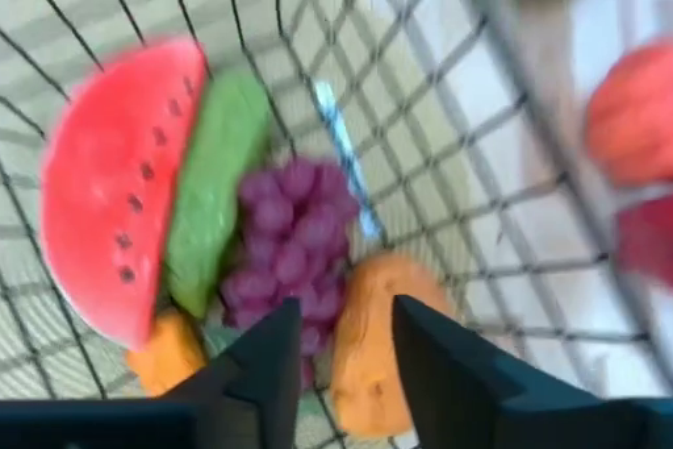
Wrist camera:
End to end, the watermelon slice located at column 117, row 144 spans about 13 centimetres.
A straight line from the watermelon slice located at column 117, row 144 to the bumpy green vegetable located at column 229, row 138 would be 5 centimetres long.
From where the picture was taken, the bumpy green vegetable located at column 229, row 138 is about 21 centimetres away.
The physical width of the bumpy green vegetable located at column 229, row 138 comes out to 3 centimetres.
